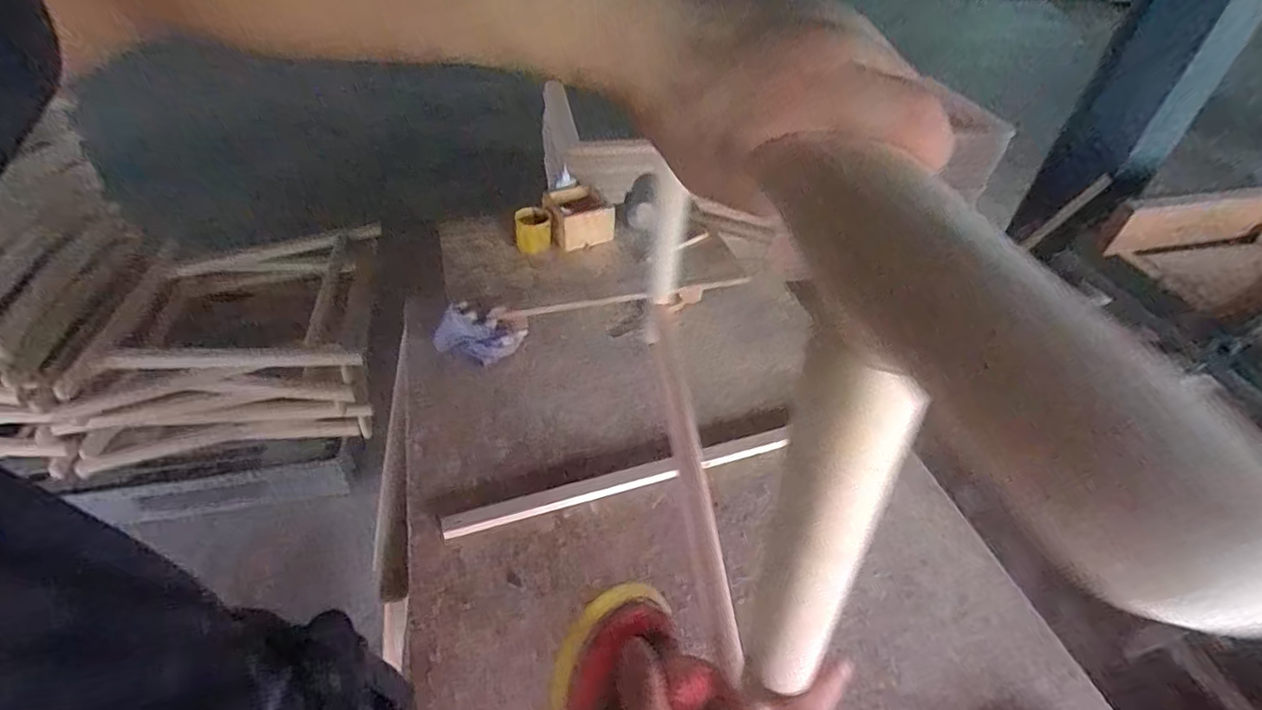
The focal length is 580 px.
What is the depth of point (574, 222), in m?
1.23
